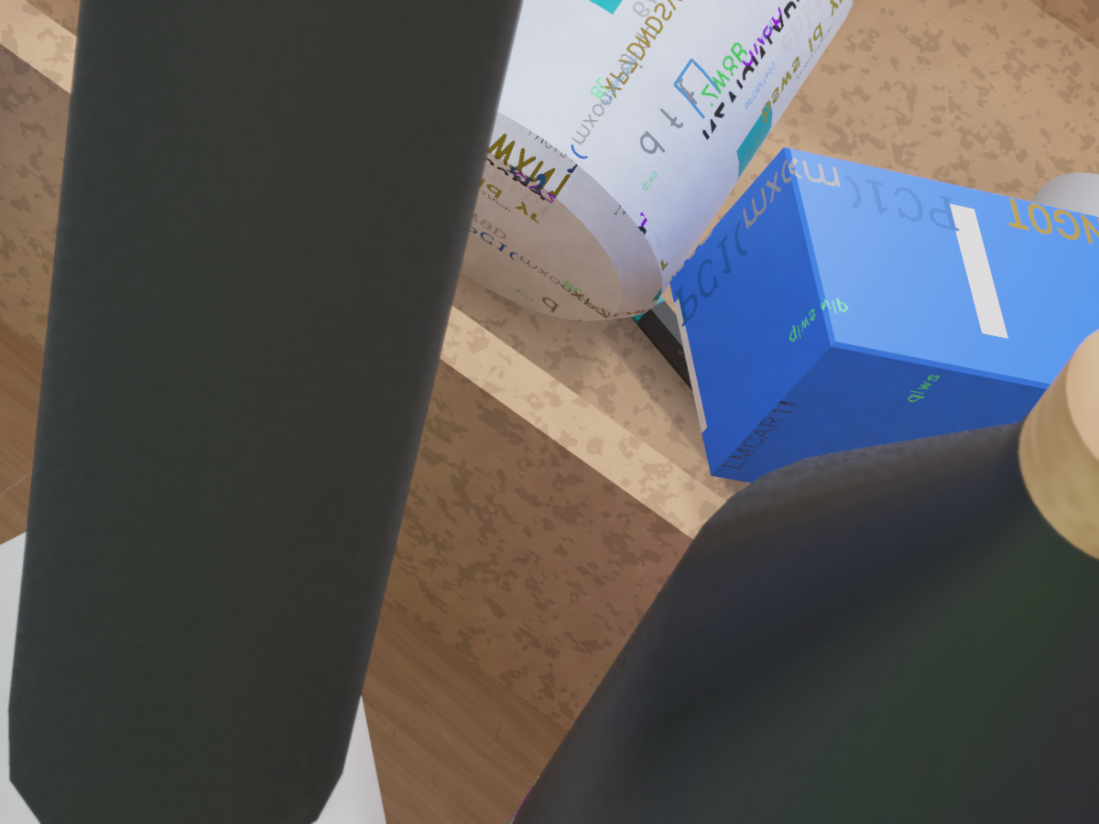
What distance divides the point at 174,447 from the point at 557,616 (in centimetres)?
33.5

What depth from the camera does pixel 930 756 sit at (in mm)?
633

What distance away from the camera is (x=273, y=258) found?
1.783ft

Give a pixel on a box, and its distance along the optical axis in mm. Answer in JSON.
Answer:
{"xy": [875, 311], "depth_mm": 887}

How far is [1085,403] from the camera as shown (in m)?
0.607

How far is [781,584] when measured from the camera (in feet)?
2.127

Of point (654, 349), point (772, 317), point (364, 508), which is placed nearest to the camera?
point (364, 508)

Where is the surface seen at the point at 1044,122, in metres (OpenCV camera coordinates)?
(0.115, -0.067, 1.065)

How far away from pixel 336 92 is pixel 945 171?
1.782ft

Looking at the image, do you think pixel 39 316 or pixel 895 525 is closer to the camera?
pixel 895 525

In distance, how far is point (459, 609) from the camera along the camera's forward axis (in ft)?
3.036

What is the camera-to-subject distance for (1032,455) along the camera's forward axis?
615mm

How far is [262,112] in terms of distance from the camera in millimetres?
520

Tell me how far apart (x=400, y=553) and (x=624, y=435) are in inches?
2.56

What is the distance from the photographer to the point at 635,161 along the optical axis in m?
0.924

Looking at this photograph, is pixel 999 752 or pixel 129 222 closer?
pixel 129 222

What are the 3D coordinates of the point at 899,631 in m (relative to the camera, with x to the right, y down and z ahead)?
(0.048, 0.030, 0.631)

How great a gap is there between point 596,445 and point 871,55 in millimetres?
211
